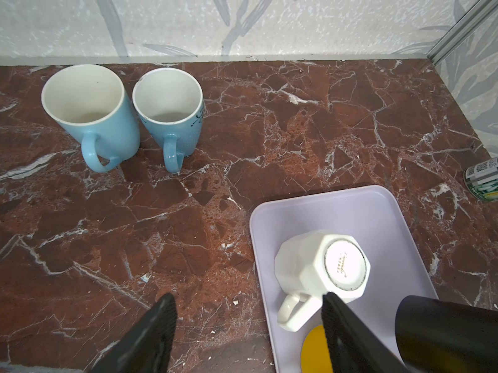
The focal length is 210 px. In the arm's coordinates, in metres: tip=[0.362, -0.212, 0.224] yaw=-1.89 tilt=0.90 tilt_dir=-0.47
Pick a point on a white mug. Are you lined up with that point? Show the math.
White mug: pixel (322, 263)
Spot straight below the gripper: (219, 292)
Offset right in the image ≈ 0.094 m
Offset up in the image ≈ 0.026 m
Image right, in the arm's axes = (cos(yaw), sin(yaw)) = (cos(-1.89), sin(-1.89)) = (-0.314, -0.949)
Image up, in the arm's axes = (-sin(yaw), cos(yaw)) = (0.949, -0.314)
Move = offset right · image right + offset up · image up = 0.094 · (-0.314, -0.949) + 0.026 · (0.949, -0.314) = (-0.005, -0.097) m
New position = tip + move = (0.362, -0.212) + (-0.005, -0.097) = (0.357, -0.309) m
Length of the move = √((-0.005)² + (-0.097)²) = 0.097 m
Lined up (within 0.02 m)? 0.097 ≥ 0.02, so no
